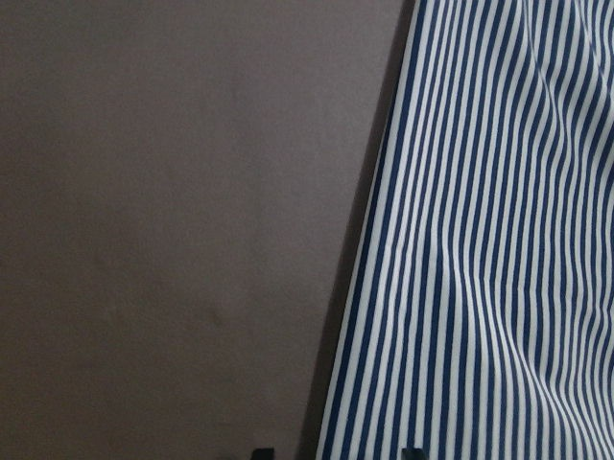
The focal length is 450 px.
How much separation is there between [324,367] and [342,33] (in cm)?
13.9

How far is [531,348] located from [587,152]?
107mm

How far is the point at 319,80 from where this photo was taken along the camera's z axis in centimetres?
18.4

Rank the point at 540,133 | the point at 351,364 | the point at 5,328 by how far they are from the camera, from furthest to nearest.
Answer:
the point at 540,133
the point at 351,364
the point at 5,328

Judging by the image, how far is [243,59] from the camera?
0.571 feet

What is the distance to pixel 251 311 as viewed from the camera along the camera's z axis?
0.165m

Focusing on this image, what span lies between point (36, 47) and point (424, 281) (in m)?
0.168

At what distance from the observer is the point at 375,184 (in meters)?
0.187

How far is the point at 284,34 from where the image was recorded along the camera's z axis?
0.181 m

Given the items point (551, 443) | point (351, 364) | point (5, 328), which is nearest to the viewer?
point (5, 328)

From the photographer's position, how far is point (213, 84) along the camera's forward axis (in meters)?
0.169

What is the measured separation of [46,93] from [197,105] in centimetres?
5.0

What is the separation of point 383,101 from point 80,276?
5.41 inches

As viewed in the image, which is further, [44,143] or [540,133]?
[540,133]

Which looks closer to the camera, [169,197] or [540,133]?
[169,197]

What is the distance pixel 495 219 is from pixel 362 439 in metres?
0.112

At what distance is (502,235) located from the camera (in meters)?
0.204

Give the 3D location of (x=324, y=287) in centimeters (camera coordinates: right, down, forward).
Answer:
(0.7, 2.1, 17.6)

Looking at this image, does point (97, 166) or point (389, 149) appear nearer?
point (97, 166)

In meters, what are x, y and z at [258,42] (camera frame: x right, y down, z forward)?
(-0.019, -0.075, 0.177)

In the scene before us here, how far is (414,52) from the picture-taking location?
0.200 meters

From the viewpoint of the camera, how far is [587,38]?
22.7 cm

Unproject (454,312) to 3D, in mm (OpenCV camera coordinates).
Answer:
(61, 34, 186)
